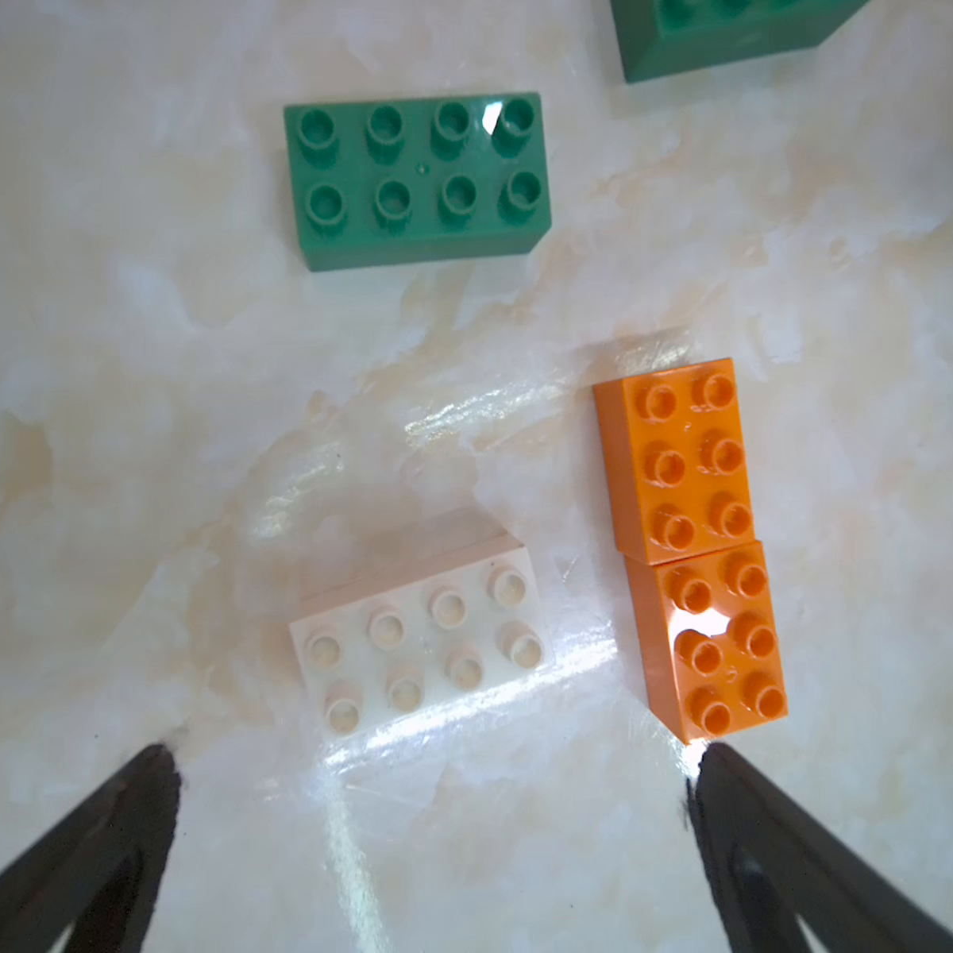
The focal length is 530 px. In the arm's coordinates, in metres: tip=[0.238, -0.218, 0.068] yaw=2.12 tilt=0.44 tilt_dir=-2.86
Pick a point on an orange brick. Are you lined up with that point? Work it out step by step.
Orange brick: pixel (701, 600)
Spot straight below the gripper: (421, 663)
Gap right in the image ≈ 0.077 m
Gap up in the image ≈ 0.013 m
Image right, in the arm's axes = (cos(yaw), sin(yaw)) = (cos(2.12), sin(2.12)) = (-0.522, 0.853)
Image up, in the arm's axes = (-sin(yaw), cos(yaw)) = (-0.853, -0.522)
Move = gap right · image right + gap up · image up = 0.077 · (-0.522, 0.853) + 0.013 · (-0.853, -0.522) = (-0.051, 0.059) m
New position = tip + move = (0.238, -0.218) + (-0.051, 0.059) = (0.187, -0.159) m
Length of the move = √((-0.051)² + 0.059²) = 0.078 m
Lined up (within 0.02 m)? 0.078 ≥ 0.02, so no
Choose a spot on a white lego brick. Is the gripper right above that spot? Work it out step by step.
White lego brick: pixel (431, 633)
Spot straight below the gripper: (421, 663)
Gap right in the image ≈ 0.002 m
Gap up in the image ≈ 0.007 m
Image right, in the arm's axes = (cos(yaw), sin(yaw)) = (cos(2.12), sin(2.12)) = (-0.522, 0.853)
Image up, in the arm's axes = (-sin(yaw), cos(yaw)) = (-0.853, -0.522)
Move = gap right · image right + gap up · image up = 0.002 · (-0.522, 0.853) + 0.007 · (-0.853, -0.522) = (-0.007, -0.002) m
New position = tip + move = (0.238, -0.218) + (-0.007, -0.002) = (0.231, -0.220) m
Length of the move = √((-0.007)² + (-0.002)²) = 0.007 m
Lined up (within 0.02 m)? 0.007 < 0.02, so yes
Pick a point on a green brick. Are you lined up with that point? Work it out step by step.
Green brick: pixel (410, 187)
Spot straight below the gripper: (421, 663)
Gap right in the image ≈ -0.003 m
Gap up in the image ≈ 0.112 m
Image right, in the arm's axes = (cos(yaw), sin(yaw)) = (cos(2.12), sin(2.12)) = (-0.522, 0.853)
Image up, in the arm's axes = (-sin(yaw), cos(yaw)) = (-0.853, -0.522)
Move = gap right · image right + gap up · image up = -0.003 · (-0.522, 0.853) + 0.112 · (-0.853, -0.522) = (-0.094, -0.061) m
New position = tip + move = (0.238, -0.218) + (-0.094, -0.061) = (0.144, -0.279) m
Length of the move = √((-0.094)² + (-0.061)²) = 0.112 m
Lined up (within 0.02 m)? 0.112 ≥ 0.02, so no
